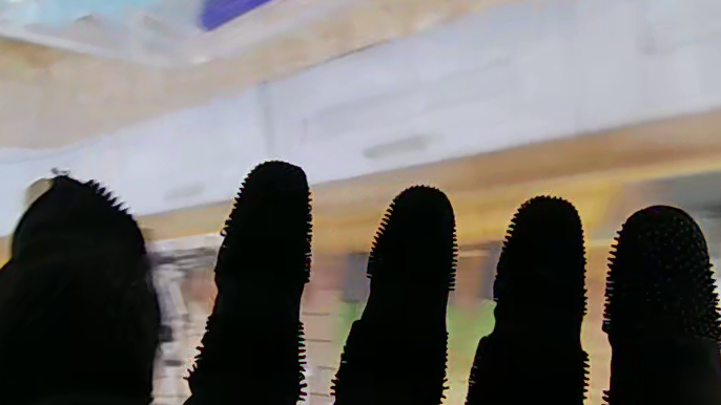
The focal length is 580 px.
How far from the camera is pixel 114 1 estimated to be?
0.937ft

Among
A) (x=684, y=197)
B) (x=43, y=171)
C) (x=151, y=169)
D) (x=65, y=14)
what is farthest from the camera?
(x=43, y=171)

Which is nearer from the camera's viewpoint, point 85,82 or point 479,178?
point 479,178

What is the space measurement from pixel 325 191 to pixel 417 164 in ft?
0.402

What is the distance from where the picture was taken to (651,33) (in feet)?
1.386

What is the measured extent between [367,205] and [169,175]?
334mm

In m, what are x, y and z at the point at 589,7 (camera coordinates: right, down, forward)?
(0.179, -0.152, 0.447)

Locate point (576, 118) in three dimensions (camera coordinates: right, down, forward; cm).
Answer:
(17.3, -6.8, 46.1)

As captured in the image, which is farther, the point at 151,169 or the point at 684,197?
the point at 151,169

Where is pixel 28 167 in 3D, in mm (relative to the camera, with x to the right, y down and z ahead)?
(-545, -58, 940)

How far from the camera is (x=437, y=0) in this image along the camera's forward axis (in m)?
0.460

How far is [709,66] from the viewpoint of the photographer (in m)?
0.400

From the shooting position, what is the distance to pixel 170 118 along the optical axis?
77.8 cm

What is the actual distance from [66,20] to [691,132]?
40.6 cm

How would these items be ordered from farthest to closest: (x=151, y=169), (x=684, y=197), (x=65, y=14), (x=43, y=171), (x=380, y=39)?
1. (x=43, y=171)
2. (x=151, y=169)
3. (x=380, y=39)
4. (x=684, y=197)
5. (x=65, y=14)

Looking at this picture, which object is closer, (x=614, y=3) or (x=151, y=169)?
(x=614, y=3)

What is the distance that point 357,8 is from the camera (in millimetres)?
470

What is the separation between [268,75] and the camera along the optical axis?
25.26 inches

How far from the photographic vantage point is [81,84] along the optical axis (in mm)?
617

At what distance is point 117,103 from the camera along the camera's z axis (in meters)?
0.706

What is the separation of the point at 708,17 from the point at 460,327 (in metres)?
0.303

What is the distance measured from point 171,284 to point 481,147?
1.568 ft

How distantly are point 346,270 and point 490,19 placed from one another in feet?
0.926
